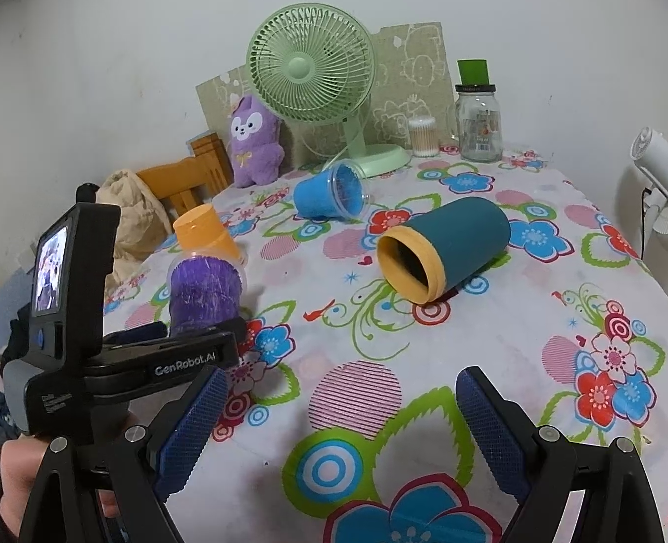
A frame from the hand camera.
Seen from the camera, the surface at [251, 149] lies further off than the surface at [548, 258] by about 37.0 cm.
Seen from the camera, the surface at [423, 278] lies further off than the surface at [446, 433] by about 10.8 cm.
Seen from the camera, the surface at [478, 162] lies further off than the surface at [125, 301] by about 10.3 cm.
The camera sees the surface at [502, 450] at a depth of 6.7 cm.
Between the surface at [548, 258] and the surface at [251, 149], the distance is 58.2 cm.
